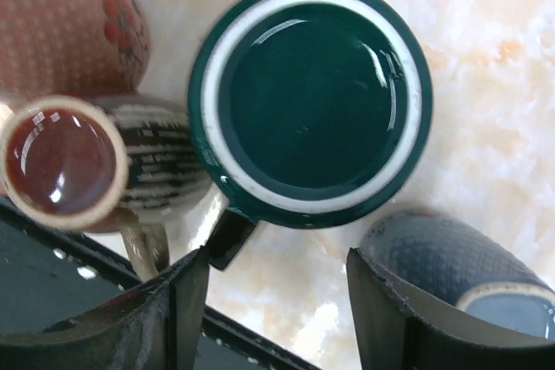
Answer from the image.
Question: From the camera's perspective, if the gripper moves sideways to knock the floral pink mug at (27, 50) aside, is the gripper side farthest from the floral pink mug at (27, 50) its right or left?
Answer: Right.

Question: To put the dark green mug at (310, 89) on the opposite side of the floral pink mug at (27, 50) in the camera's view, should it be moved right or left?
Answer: Left.

